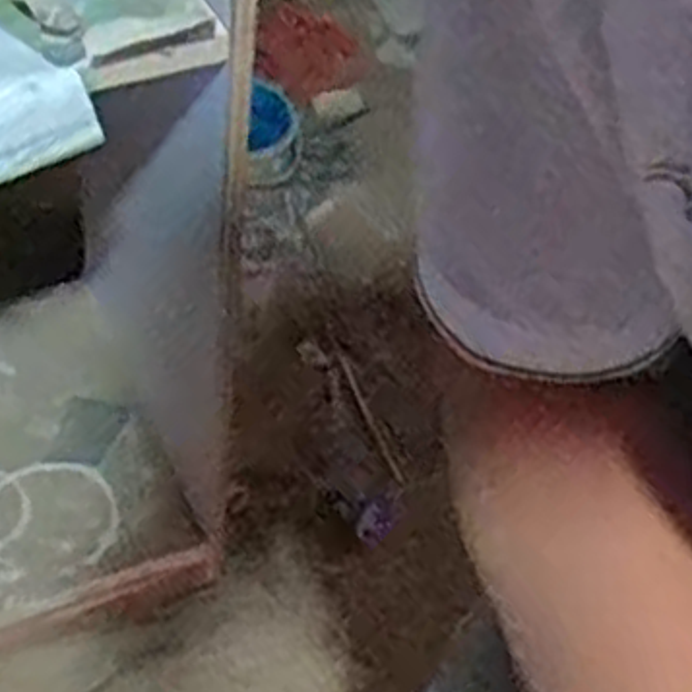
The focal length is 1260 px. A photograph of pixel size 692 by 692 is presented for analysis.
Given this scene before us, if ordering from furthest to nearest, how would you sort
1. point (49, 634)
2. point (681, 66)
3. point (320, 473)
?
point (320, 473)
point (49, 634)
point (681, 66)

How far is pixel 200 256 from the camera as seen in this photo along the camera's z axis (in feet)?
5.868

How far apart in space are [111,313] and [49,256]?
0.126m

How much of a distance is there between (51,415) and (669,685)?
128.3cm

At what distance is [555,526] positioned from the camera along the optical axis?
43.5 centimetres

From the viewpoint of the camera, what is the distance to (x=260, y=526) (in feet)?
5.232

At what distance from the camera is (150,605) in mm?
1511

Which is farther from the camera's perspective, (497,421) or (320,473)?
(320,473)

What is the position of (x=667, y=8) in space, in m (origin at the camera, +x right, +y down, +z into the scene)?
(0.072, -0.076, 0.283)

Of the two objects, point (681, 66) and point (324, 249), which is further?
point (324, 249)

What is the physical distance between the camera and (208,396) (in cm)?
167.5

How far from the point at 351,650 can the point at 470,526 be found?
1101 mm

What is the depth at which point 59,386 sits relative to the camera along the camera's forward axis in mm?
1651

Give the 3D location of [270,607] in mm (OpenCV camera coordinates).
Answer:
(-92, 311, 1539)

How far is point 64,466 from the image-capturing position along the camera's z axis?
1.571 metres

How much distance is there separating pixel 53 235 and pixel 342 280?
1.588ft

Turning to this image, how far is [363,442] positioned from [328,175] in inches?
22.72

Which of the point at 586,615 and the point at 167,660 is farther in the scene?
the point at 167,660

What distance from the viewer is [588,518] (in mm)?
435

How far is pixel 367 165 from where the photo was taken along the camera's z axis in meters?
2.145

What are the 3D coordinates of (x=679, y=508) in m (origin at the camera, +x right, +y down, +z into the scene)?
(0.111, 0.054, 0.437)

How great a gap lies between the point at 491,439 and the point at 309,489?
1214 mm

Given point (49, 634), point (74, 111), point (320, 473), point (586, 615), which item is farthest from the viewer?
point (320, 473)
